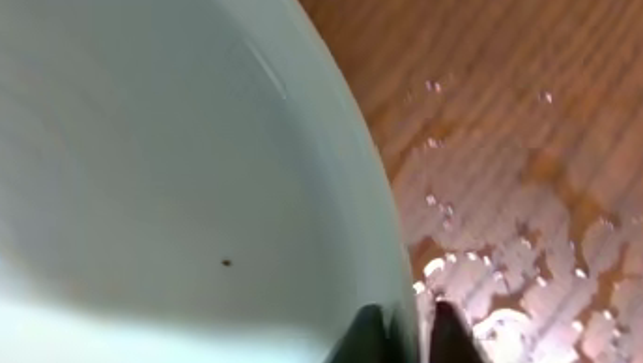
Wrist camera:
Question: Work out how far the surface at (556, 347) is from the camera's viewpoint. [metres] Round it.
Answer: 0.16 meters.

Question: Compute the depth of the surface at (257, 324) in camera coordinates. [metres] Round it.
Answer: 0.12 meters.

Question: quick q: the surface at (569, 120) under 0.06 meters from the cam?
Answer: No.

